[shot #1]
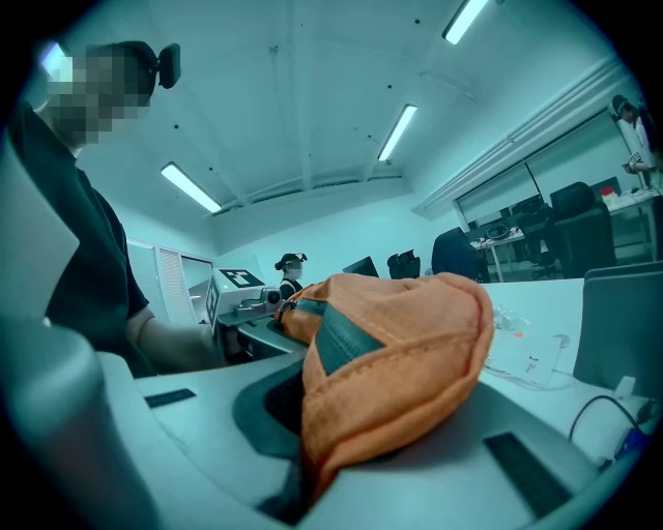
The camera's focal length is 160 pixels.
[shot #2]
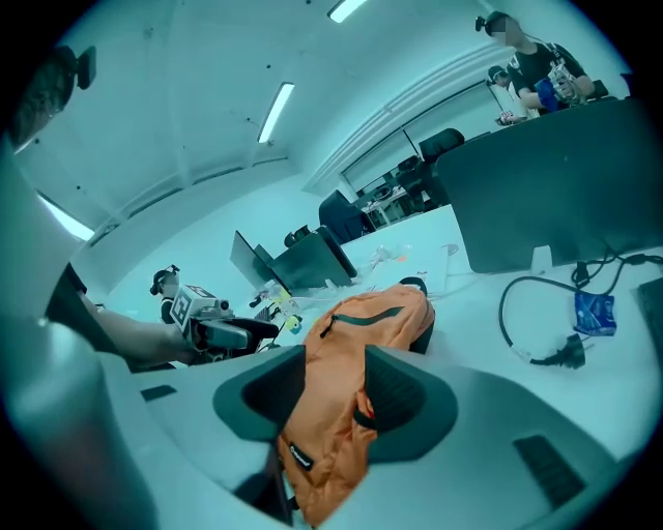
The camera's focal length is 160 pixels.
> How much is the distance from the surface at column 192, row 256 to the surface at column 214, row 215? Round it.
83 centimetres.
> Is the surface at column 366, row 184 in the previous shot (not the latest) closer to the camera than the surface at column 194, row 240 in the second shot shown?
No.
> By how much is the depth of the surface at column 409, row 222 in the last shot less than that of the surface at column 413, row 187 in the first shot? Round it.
255 centimetres.
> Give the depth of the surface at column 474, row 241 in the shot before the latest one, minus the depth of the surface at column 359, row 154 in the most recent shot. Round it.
-63 centimetres.
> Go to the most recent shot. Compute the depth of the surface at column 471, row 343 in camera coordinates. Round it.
17 centimetres.
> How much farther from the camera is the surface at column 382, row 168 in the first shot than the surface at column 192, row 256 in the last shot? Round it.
121 centimetres.
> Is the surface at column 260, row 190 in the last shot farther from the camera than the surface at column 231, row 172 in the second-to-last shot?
Yes.
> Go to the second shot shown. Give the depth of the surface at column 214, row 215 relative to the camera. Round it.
237 centimetres.
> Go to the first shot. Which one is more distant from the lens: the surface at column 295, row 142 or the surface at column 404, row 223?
The surface at column 404, row 223.
